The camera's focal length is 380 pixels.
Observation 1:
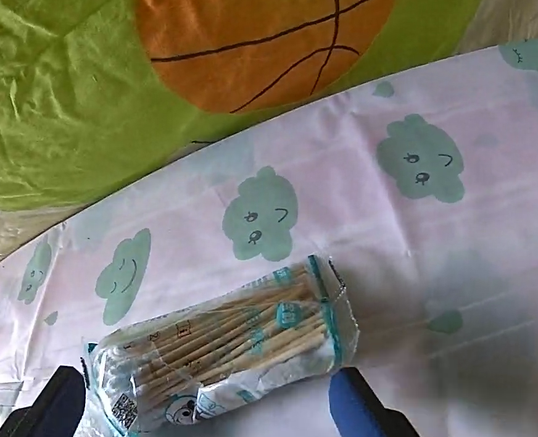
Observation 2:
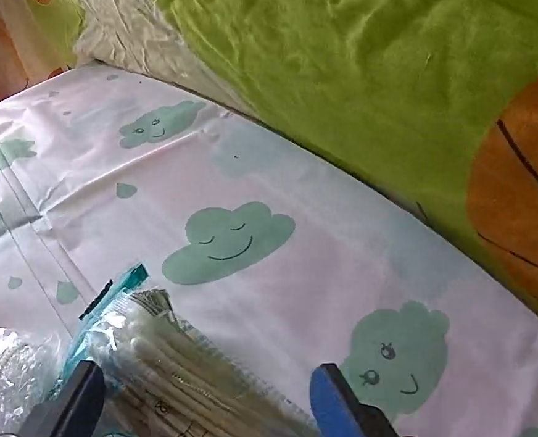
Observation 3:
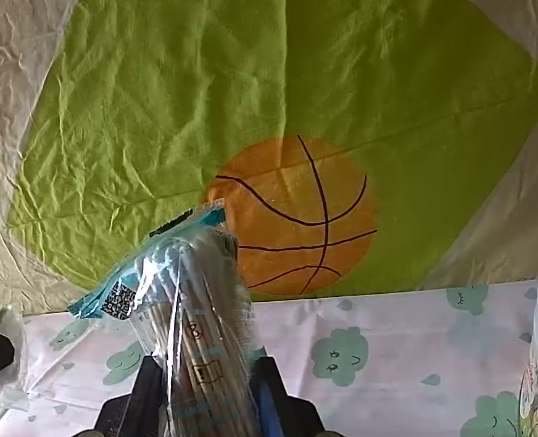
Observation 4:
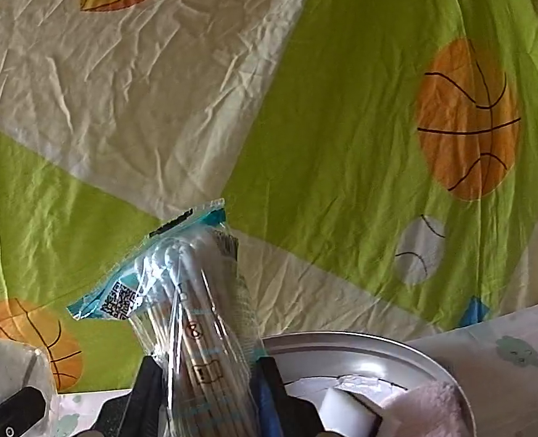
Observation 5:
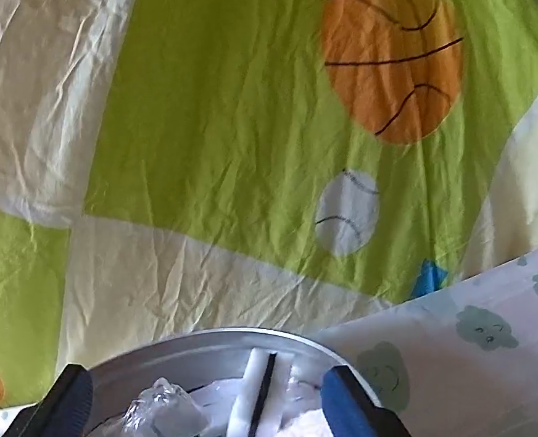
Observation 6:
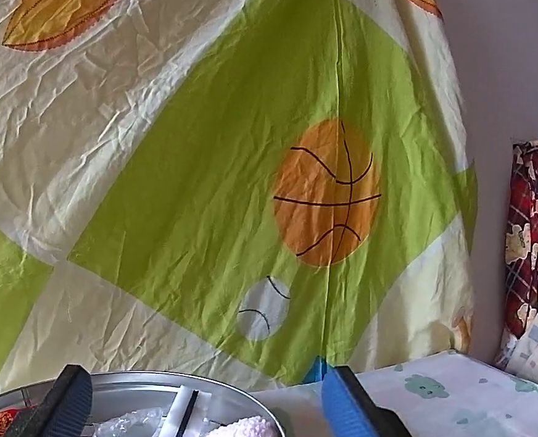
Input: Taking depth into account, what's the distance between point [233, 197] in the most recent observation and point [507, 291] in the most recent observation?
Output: ~46.5 cm
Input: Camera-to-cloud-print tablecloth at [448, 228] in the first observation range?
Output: ~15.6 cm
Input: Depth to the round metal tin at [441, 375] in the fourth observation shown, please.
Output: ~22.8 cm
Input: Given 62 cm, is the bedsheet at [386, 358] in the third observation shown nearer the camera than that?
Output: Yes
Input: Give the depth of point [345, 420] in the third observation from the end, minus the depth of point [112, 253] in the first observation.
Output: -6.6 cm
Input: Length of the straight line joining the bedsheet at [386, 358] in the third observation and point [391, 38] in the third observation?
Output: ~22.2 cm
